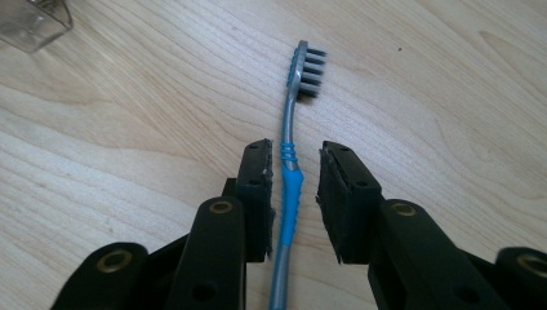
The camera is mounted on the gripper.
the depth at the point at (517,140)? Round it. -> 6 inches
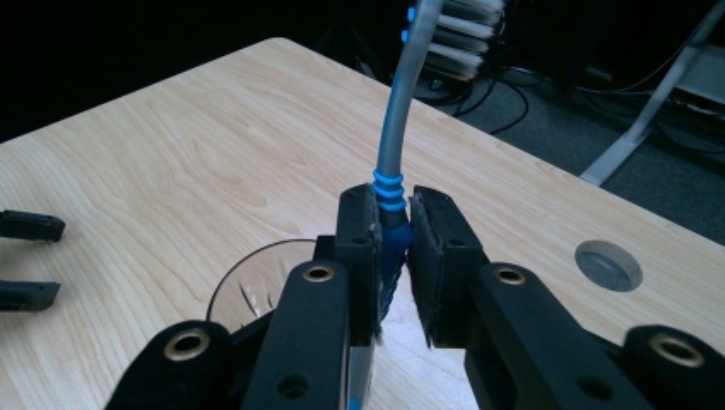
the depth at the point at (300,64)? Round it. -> 21 inches
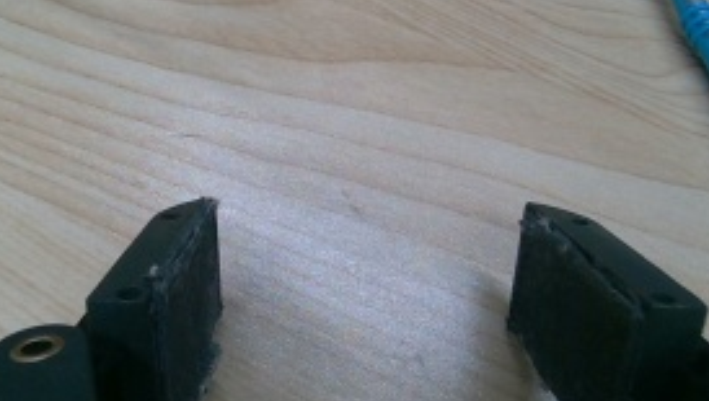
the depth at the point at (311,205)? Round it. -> 5 inches
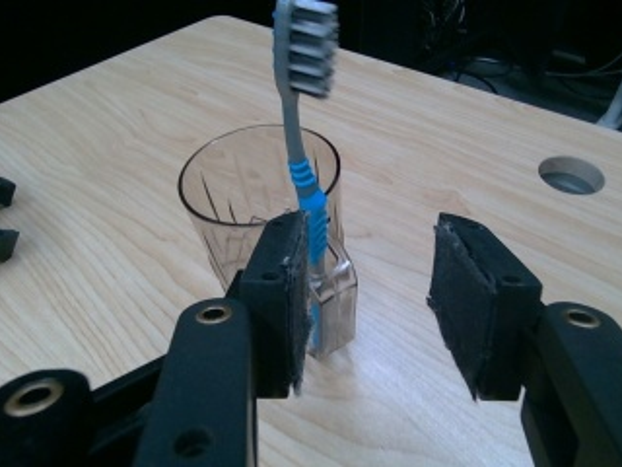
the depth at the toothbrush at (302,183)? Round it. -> 6 inches
